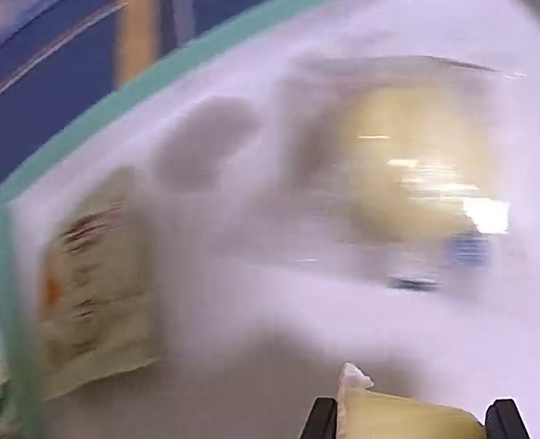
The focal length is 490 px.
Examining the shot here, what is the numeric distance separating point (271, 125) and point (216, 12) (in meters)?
0.102

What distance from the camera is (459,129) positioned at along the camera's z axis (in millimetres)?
140

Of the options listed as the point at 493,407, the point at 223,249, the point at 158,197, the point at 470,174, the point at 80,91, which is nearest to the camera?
the point at 493,407

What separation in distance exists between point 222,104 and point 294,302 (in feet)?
0.349

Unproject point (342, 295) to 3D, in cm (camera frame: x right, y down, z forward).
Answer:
(2.6, 2.8, 17.6)

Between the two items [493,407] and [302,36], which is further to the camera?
[302,36]

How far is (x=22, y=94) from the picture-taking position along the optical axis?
0.321 m

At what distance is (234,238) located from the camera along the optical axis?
0.662ft

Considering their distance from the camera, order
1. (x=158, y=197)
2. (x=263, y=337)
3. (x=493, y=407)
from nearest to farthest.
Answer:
(x=493, y=407) < (x=263, y=337) < (x=158, y=197)

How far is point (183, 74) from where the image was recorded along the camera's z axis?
0.226m

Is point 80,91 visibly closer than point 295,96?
No

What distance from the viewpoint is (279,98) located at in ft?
0.728

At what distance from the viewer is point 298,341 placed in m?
0.176

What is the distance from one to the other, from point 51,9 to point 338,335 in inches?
14.40

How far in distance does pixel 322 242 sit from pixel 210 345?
0.060m

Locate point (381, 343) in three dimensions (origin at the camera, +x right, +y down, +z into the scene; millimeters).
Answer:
(39, 44, 164)

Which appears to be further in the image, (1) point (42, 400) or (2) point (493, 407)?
(1) point (42, 400)

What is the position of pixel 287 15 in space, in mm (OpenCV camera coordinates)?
(3, -96, 216)

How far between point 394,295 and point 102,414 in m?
0.139

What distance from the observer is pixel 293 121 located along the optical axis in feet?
0.702

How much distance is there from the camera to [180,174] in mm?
226

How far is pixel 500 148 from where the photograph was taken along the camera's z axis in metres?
0.175

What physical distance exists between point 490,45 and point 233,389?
18.4 centimetres
